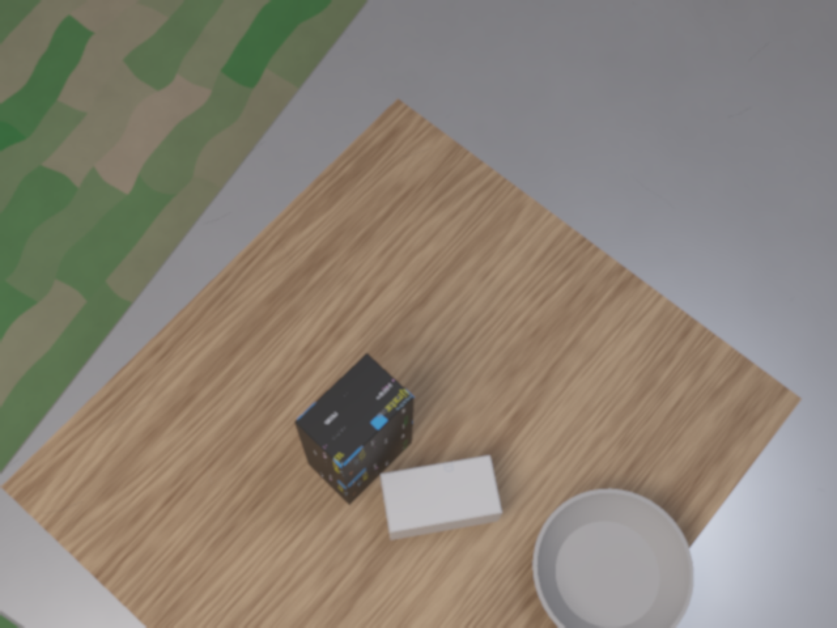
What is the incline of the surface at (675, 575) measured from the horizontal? 54 deg.
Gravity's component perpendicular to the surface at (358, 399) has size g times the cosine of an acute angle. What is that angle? 0 deg.
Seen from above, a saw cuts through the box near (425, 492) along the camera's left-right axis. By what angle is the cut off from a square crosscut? 77 deg.
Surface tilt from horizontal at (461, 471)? 0 deg.
